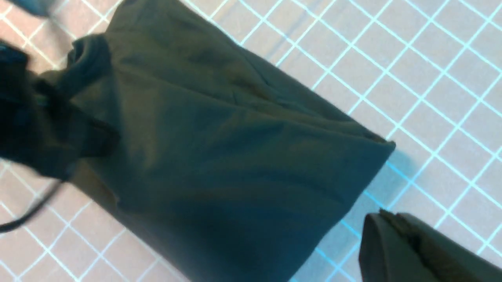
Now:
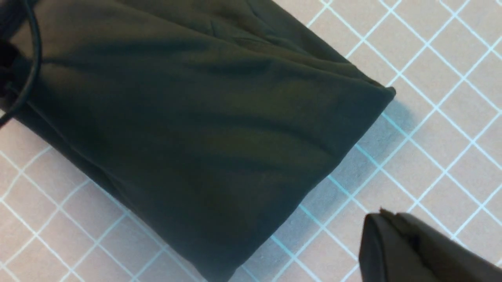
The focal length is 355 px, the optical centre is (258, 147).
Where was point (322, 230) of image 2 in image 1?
[337, 270]
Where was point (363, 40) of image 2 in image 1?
[362, 99]
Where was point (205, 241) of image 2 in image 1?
out of view
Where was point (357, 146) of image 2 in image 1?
[364, 192]
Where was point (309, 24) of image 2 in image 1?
[313, 87]
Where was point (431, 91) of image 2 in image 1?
[428, 139]
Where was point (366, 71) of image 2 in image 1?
[367, 124]
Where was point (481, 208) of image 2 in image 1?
[486, 245]
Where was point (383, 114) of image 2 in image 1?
[386, 163]
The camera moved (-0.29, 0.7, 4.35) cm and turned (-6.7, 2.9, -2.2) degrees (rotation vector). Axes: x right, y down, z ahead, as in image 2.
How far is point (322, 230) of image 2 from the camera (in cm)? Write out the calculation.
In image 1: (337, 270)
Lens distortion: small
Corrected for the turn = (337, 270) rotated by (6.7, -2.9, 2.2) degrees = (312, 227)
Shift in x = 312 − 322 = -10 px
Pixels from centre = 312 − 258 = 54 px
Depth = (focal length × move right − pixels from centre × move ahead) ÷ shift = (355 × (-0.29) − 54 × 4.35) ÷ (-10) = (-102.95 − 234.9) ÷ (-10) = -337.85 ÷ (-10) = 33.8 cm
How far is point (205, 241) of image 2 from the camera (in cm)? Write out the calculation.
In image 1: out of view, so can't triangulate
Depth ≈ 31.6 cm
